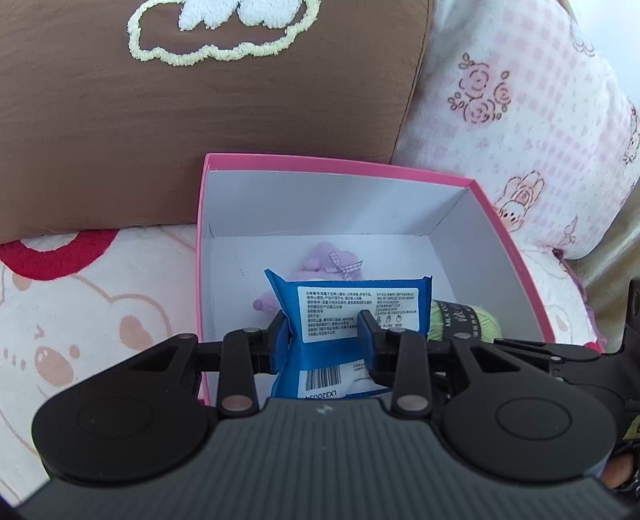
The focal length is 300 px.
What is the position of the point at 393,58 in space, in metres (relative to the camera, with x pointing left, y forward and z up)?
(-0.064, 0.223, 0.168)

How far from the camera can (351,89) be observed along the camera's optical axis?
0.23 m

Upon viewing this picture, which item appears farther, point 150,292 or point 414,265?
point 414,265

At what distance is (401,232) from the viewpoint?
0.37 metres

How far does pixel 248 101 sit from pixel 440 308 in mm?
234

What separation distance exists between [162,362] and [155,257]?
0.23 m

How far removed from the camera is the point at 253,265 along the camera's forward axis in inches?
11.65

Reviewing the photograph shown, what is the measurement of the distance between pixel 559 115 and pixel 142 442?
0.48m

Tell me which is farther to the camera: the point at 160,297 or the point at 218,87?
the point at 160,297

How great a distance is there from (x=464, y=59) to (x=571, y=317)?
1.499 feet

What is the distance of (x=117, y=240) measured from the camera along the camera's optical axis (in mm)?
262

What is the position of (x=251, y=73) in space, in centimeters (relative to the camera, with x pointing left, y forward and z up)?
(5.5, 19.7, 13.3)

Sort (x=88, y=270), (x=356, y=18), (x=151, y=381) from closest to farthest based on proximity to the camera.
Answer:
(x=151, y=381), (x=356, y=18), (x=88, y=270)

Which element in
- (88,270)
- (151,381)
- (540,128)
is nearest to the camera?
(151,381)

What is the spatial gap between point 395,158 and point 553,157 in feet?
0.83

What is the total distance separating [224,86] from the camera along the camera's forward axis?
198 millimetres

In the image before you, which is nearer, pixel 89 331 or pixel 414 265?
pixel 89 331

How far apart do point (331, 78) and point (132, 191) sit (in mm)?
206

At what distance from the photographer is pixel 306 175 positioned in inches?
10.06

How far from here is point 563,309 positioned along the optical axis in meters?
0.39

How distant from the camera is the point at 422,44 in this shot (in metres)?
0.23

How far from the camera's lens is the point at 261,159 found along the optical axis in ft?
0.76

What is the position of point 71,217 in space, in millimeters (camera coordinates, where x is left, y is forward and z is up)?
(262, 229, 31)
